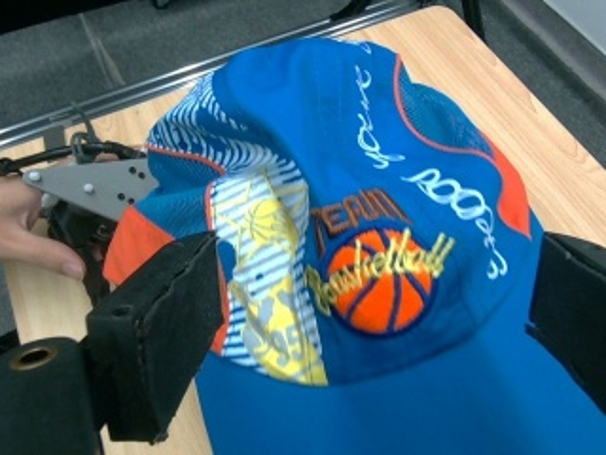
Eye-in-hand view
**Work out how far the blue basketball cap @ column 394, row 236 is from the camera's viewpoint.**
11.2cm

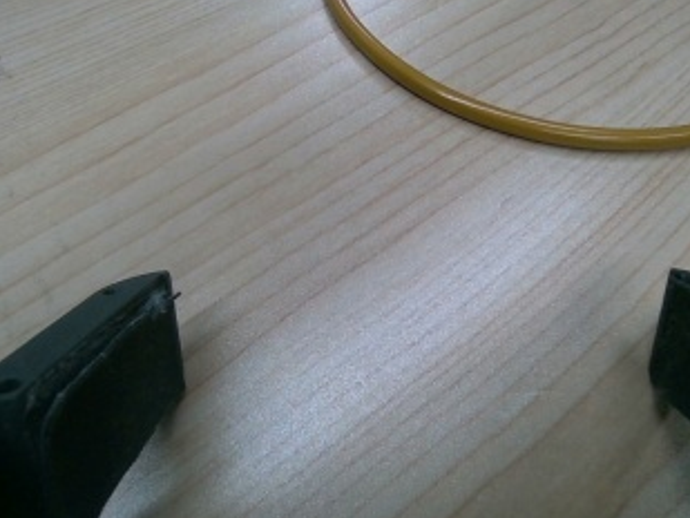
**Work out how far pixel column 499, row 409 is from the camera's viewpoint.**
10.0cm

